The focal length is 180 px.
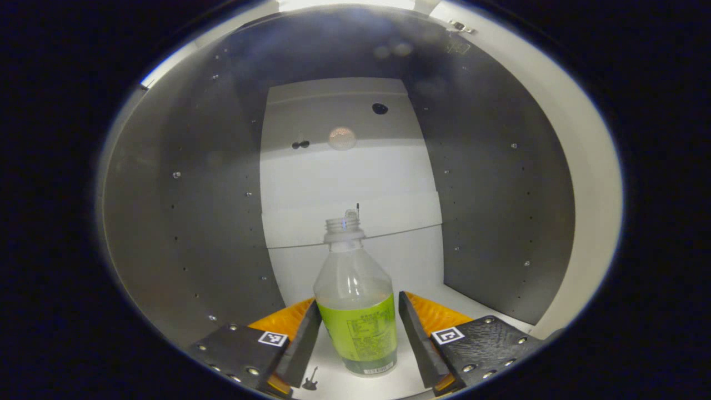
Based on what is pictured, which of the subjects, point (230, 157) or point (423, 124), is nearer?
point (230, 157)

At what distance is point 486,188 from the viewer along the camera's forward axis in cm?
21.7

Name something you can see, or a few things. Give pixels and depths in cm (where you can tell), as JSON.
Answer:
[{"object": "white cabinet floor", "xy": [450, 294], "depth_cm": 29.8}, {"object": "clear bottle", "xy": [355, 300]}, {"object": "white back panel", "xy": [349, 183], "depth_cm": 34.3}]

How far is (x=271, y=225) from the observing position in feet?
1.03

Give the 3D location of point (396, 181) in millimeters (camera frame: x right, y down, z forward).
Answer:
(86, -48, 353)

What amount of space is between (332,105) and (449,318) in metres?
0.45

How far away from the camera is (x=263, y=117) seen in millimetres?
329

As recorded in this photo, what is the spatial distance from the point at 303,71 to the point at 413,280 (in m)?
0.61

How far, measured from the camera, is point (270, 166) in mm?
327

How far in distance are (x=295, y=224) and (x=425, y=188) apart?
0.28 m

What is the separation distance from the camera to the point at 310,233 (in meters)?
0.33

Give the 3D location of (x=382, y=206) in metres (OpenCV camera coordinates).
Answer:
(0.056, 0.010, 0.346)

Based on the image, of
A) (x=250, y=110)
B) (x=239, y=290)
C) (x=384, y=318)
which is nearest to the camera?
(x=384, y=318)

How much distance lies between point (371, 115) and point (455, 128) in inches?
7.55

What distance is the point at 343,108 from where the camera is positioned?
354mm

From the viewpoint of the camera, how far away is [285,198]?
12.87 inches

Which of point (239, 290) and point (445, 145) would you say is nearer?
point (239, 290)

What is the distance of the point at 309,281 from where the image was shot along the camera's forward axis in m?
0.32
